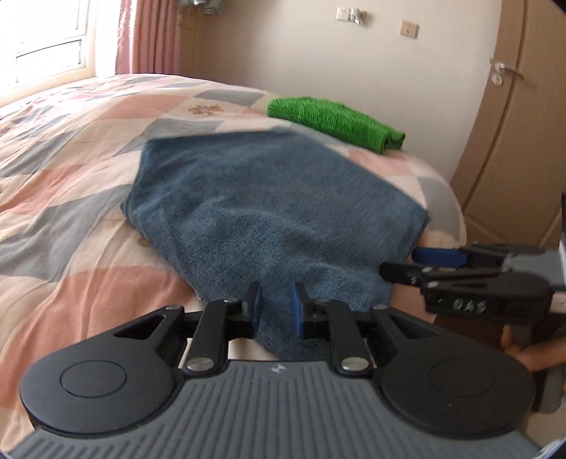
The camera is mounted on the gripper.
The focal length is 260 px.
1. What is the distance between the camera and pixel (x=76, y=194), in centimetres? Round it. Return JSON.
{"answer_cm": 25}
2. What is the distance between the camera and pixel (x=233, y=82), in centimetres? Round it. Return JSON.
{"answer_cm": 185}
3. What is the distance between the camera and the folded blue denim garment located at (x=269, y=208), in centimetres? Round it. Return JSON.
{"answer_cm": 22}
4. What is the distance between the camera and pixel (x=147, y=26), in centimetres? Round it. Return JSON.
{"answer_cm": 128}
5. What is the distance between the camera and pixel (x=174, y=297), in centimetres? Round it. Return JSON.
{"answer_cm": 18}
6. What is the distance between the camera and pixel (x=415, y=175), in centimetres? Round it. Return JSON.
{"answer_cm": 39}
